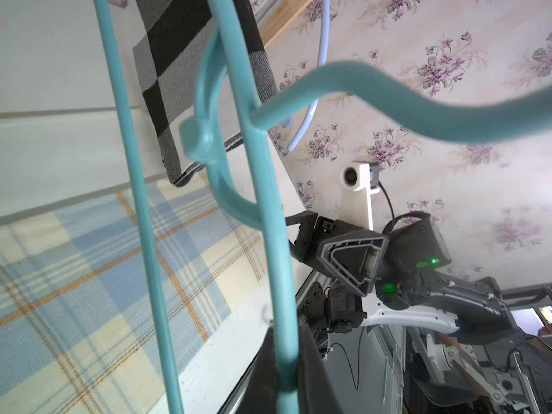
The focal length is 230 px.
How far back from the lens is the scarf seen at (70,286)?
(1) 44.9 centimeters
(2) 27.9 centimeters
(2) 27.9 centimeters
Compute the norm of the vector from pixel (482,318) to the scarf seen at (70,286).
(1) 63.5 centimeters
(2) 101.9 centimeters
(1) 63.5 centimeters
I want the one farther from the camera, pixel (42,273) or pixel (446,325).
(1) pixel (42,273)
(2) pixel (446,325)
(2) pixel (446,325)
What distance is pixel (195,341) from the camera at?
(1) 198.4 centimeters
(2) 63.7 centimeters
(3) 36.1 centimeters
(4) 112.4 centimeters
(3) 36.1 centimeters
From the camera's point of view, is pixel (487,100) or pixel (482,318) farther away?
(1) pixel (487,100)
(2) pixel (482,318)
(1) pixel (487,100)
